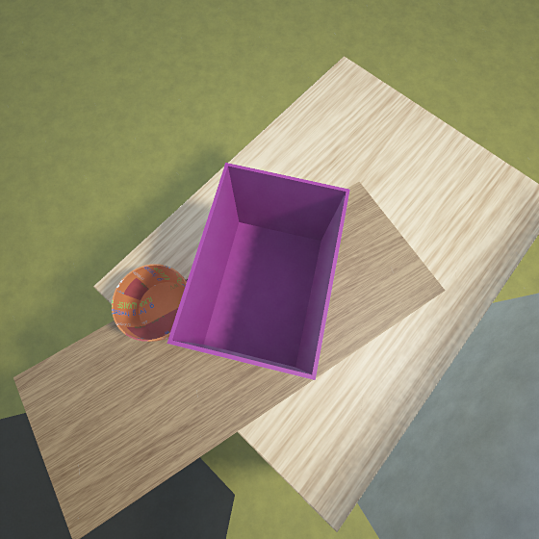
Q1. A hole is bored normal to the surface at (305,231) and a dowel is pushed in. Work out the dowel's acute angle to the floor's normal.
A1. approximately 90°

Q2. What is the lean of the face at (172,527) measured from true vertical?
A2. approximately 0°

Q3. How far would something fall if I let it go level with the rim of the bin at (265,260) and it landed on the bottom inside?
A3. approximately 16.6 centimetres

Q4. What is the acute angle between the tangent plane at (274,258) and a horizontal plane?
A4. approximately 0°

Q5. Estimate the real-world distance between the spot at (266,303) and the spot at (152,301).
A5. approximately 18.7 centimetres

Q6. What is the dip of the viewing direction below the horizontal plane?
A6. approximately 74°

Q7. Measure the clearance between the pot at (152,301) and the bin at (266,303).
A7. approximately 1.7 centimetres

